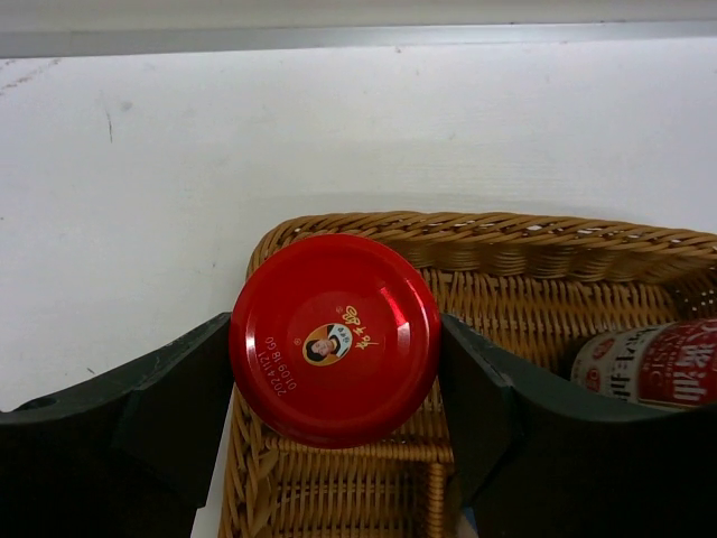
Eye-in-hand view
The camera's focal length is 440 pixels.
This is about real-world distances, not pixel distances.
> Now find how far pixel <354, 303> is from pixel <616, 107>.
12.3 inches.
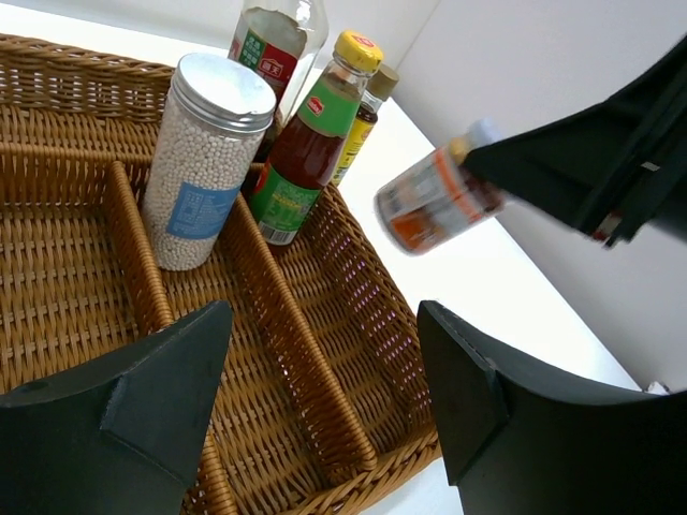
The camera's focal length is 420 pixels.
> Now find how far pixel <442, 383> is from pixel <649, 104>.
7.4 inches.
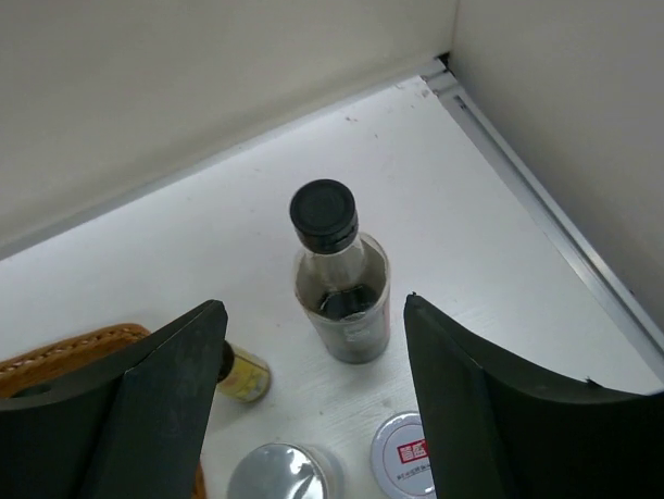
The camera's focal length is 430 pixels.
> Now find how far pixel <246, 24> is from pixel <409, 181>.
9.4 inches.
